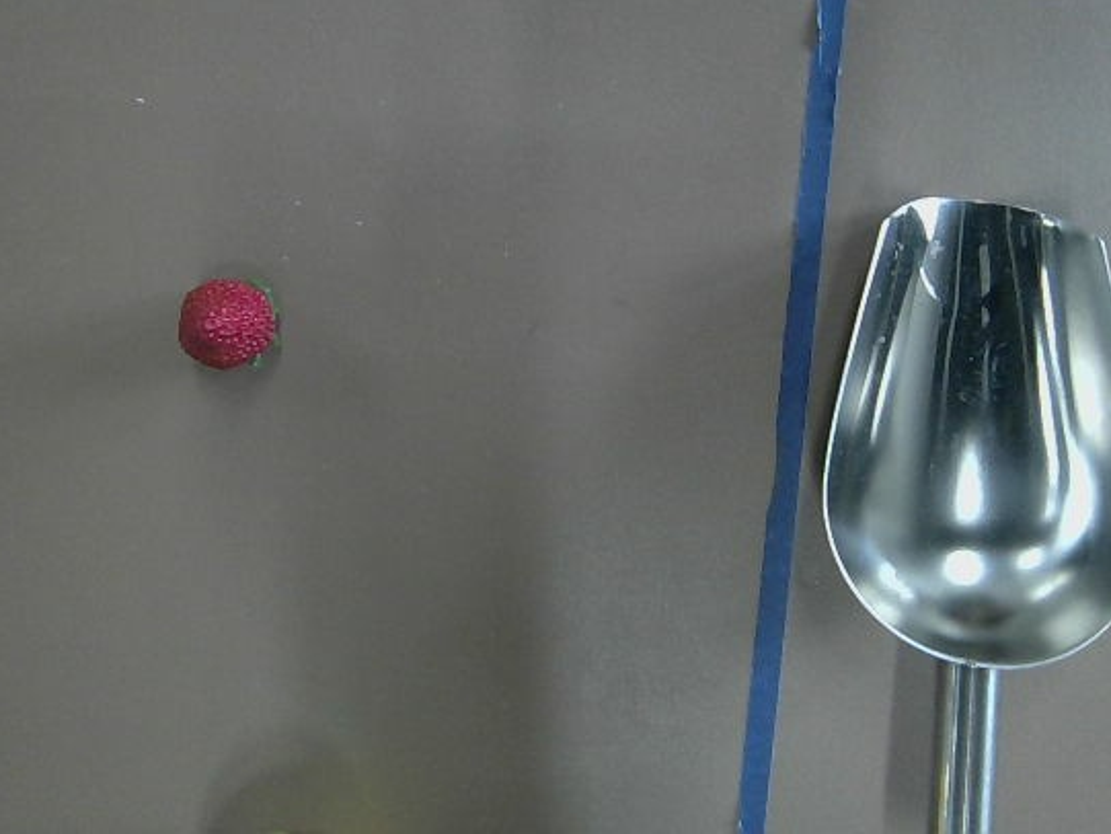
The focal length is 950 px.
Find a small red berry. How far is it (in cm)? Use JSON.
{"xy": [228, 315], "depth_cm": 32.2}
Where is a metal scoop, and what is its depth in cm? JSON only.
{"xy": [984, 483], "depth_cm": 30.6}
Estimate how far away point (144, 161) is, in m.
0.34
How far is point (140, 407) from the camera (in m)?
0.35
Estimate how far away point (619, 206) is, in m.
0.33
